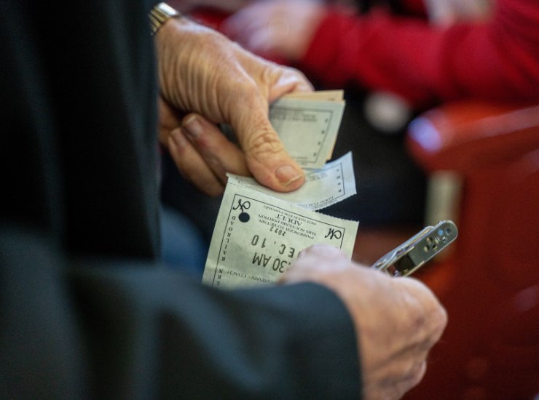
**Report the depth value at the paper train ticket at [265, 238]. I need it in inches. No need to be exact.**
20 inches

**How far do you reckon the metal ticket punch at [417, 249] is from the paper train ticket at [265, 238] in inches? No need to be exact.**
3 inches

